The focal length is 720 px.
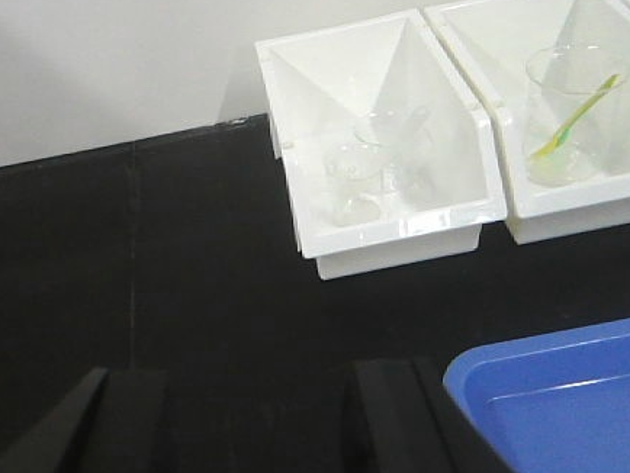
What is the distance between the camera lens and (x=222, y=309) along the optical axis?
572mm

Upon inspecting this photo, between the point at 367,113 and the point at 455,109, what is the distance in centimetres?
15.3

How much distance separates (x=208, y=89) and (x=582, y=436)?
481 millimetres

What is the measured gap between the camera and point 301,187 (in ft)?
1.720

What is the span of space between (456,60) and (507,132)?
9.9 cm

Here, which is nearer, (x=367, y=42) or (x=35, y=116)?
(x=367, y=42)

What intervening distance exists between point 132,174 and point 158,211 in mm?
70

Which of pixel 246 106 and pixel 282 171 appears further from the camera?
pixel 246 106

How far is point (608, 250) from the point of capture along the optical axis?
57.4 centimetres

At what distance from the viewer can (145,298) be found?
59.1 cm

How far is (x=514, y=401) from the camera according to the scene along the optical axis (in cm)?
48.3

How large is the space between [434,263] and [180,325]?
0.209 meters

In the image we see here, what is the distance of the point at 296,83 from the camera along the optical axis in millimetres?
668

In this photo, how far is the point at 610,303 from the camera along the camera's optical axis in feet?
1.759

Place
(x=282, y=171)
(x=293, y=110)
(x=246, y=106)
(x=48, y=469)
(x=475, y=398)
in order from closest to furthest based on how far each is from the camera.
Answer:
(x=48, y=469) → (x=475, y=398) → (x=293, y=110) → (x=282, y=171) → (x=246, y=106)

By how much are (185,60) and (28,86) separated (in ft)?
0.525

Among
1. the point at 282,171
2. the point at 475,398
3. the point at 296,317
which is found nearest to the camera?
the point at 475,398

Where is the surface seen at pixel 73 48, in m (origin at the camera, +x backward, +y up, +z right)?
(-0.684, 0.184, -0.236)

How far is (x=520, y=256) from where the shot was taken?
57.9 cm

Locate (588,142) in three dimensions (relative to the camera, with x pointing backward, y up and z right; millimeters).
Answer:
(-644, 81, 236)

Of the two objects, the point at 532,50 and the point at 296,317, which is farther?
the point at 532,50

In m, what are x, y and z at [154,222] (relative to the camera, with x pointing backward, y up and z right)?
(-0.661, 0.013, -0.150)

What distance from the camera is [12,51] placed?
674 mm
